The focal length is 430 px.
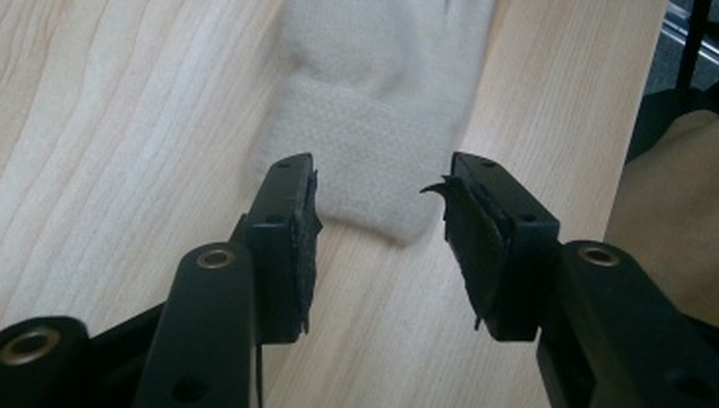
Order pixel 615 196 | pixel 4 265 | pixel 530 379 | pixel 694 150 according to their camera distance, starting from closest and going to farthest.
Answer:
pixel 4 265
pixel 530 379
pixel 615 196
pixel 694 150

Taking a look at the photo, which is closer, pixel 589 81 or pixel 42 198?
pixel 42 198

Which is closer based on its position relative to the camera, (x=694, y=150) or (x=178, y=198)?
(x=178, y=198)

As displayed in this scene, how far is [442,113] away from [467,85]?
20mm

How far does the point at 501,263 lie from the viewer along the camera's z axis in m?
0.080

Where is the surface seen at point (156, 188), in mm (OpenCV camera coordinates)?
(-82, -6, 171)

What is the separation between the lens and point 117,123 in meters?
0.173

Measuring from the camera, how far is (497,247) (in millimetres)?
81

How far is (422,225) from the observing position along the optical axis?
18.6 centimetres

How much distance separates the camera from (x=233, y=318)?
0.203ft

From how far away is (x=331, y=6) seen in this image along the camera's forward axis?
0.570 ft

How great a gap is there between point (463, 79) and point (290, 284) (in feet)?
0.515

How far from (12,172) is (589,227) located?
0.245 m

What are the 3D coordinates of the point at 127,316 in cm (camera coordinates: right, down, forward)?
(-8.7, 4.2, 15.9)

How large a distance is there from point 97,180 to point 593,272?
0.174 meters

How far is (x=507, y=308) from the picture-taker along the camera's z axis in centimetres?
8.3

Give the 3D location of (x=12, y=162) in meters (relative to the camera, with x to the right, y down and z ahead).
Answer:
(-0.135, -0.016, 0.164)

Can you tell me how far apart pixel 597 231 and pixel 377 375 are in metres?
0.121

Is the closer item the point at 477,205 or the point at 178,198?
the point at 477,205

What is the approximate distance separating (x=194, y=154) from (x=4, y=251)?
0.251ft

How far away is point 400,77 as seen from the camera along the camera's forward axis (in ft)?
0.637

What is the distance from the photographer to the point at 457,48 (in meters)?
0.208

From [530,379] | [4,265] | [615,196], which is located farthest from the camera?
[615,196]
